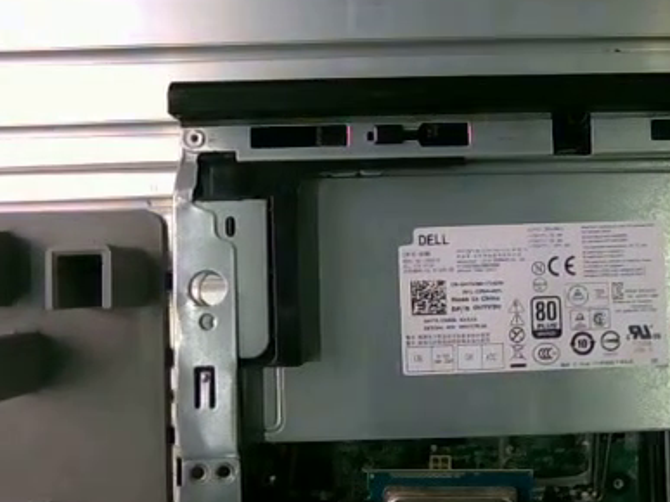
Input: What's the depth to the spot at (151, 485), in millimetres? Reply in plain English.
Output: Seen from the camera, the spot at (151, 485) lies at a depth of 357 mm.
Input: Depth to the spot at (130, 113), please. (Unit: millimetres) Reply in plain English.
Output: Relative to the camera, the spot at (130, 113) sits at a depth of 373 mm.
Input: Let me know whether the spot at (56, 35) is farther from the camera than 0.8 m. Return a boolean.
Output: False
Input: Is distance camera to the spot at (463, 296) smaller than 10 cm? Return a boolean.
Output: False
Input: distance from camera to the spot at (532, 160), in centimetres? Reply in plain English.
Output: The spot at (532, 160) has a depth from the camera of 19.2 cm.
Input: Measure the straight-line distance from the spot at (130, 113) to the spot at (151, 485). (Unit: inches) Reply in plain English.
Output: The spot at (151, 485) lies at a distance from the spot at (130, 113) of about 7.6 in.
